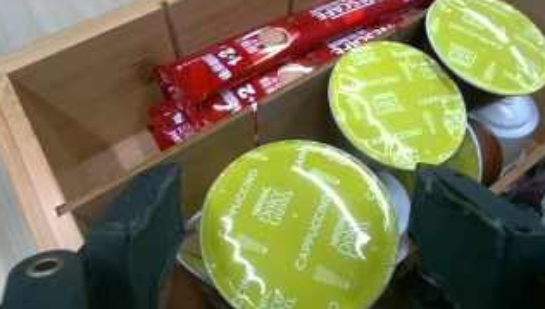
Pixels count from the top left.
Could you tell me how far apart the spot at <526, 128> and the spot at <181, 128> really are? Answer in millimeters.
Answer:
approximately 156 mm
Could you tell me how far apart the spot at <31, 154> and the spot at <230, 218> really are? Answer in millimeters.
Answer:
approximately 72 mm
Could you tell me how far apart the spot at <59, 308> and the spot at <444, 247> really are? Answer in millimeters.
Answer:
approximately 73 mm
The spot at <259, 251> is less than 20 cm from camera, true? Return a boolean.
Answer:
true
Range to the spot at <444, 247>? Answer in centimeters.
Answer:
approximately 8.1 cm
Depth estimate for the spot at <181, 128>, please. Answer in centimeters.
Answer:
approximately 17.0 cm
